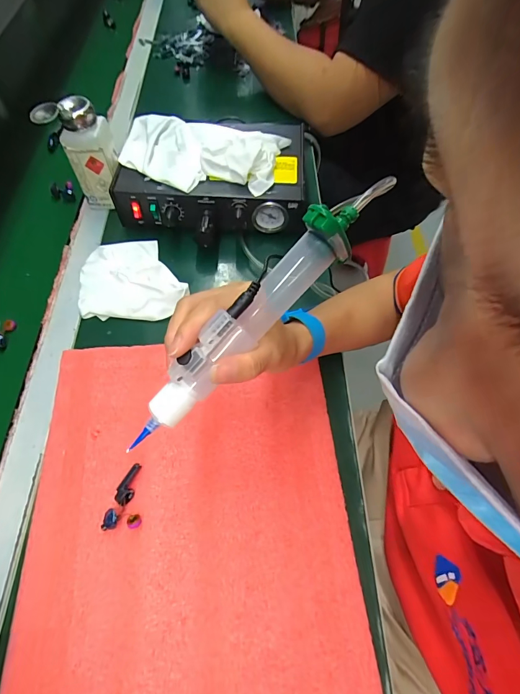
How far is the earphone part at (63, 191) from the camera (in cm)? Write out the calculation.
Edge pixels: (50, 191), (74, 191)
Real size ≈ 3.5 cm
Apparent size = 74 - 50 = 24 px
Focal length ≈ 360 px
Distance = focal length × real size / apparent size = 360 × 3.5 / 24 = 52.5 cm
